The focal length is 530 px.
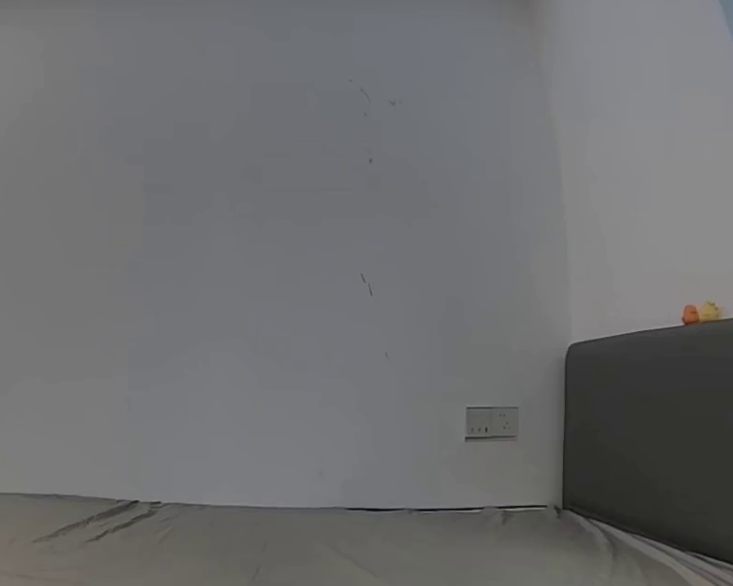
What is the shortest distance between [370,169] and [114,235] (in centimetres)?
78.2

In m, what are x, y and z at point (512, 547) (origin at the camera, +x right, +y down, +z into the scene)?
(0.341, 0.539, 1.061)

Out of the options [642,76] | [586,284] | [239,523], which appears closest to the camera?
[239,523]

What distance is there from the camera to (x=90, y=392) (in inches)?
52.04

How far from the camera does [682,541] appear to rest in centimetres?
98.3

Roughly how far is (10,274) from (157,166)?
0.546 m

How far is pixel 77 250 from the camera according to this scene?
4.551 ft

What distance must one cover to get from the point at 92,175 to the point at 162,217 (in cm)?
26.3

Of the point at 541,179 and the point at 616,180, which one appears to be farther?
the point at 541,179

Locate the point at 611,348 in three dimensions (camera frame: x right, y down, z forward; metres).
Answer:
(0.670, 0.125, 1.369)

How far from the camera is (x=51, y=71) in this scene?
1.473 meters

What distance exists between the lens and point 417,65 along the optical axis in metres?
1.732

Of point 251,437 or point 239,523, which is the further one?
point 251,437

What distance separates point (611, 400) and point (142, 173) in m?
1.467

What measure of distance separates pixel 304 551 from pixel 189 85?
1387mm

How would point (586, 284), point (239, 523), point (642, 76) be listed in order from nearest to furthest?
point (239, 523), point (642, 76), point (586, 284)

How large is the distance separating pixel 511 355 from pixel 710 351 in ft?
2.189

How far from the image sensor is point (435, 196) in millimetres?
1645

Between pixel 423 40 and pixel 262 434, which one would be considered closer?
pixel 262 434

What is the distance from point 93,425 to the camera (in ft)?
4.288

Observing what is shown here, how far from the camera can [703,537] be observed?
925mm

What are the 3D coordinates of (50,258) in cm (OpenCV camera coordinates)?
(-90.2, -13.2, 136.5)

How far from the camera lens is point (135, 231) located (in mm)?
1433
